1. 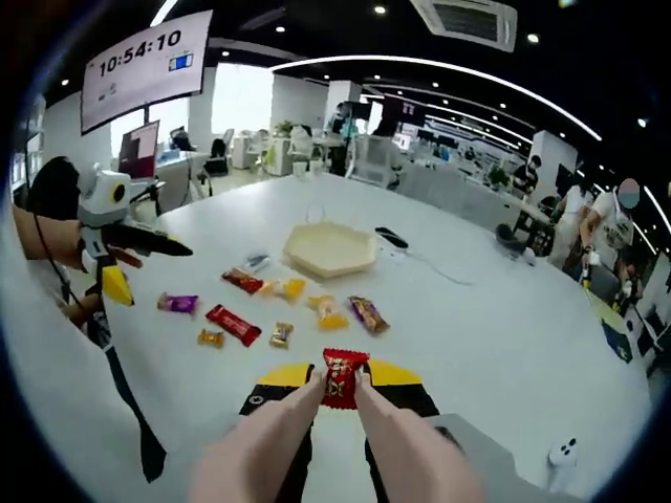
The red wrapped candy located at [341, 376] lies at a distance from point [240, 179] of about 418.9 cm.
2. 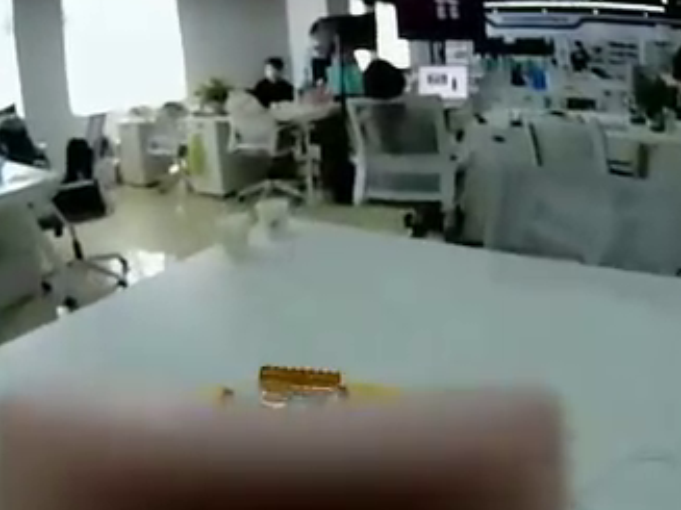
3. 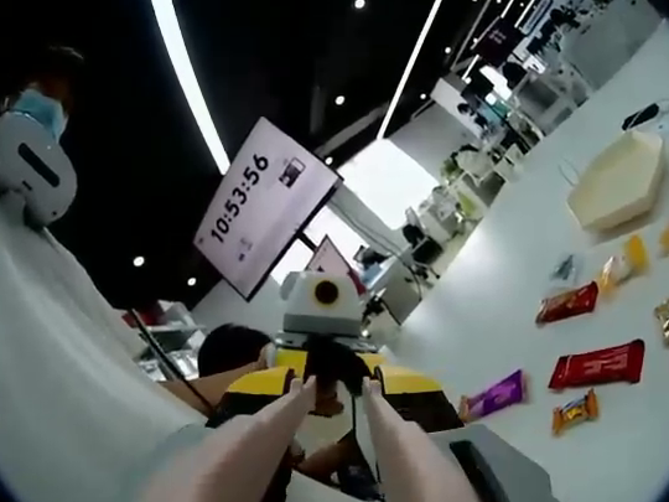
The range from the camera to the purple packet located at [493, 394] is 20.2 cm.
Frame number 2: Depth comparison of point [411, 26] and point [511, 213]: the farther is point [411, 26].
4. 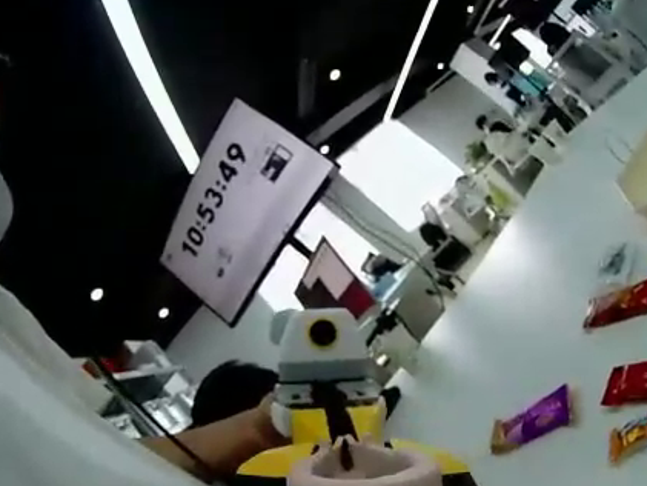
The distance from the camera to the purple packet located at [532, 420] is 19.1 cm.
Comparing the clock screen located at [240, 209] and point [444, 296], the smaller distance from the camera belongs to the clock screen located at [240, 209].
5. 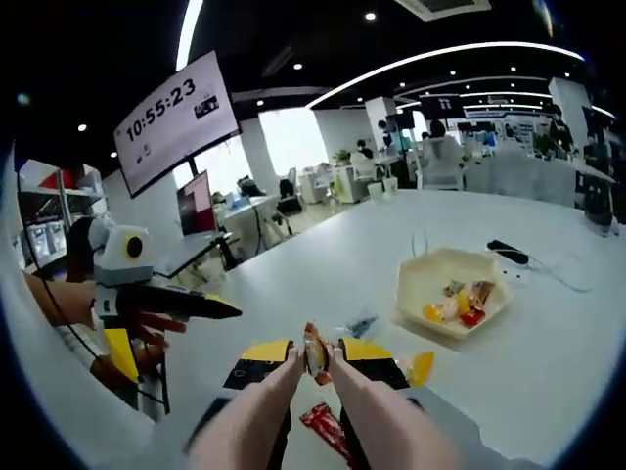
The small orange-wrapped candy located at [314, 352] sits 11.2 cm from the camera.
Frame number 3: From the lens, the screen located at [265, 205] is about 84.3 cm away.
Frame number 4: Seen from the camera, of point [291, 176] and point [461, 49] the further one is point [461, 49].
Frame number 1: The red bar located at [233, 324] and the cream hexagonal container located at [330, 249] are 29.2 cm apart.
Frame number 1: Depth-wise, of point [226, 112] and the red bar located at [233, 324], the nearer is the red bar located at [233, 324].
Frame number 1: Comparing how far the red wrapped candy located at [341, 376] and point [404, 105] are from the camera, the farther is point [404, 105].
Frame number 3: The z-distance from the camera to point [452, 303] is 53.2 cm.
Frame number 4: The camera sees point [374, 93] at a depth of 467.1 cm.
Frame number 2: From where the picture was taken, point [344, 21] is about 348.2 cm away.
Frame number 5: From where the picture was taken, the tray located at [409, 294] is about 33.2 cm away.
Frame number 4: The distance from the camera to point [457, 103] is 548.0 cm.
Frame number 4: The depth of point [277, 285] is 466.7 cm.
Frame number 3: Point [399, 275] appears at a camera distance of 241.6 cm.
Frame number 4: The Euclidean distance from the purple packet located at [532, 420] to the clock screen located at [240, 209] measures 82.4 cm.
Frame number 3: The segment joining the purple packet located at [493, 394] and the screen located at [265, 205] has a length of 80.8 cm.
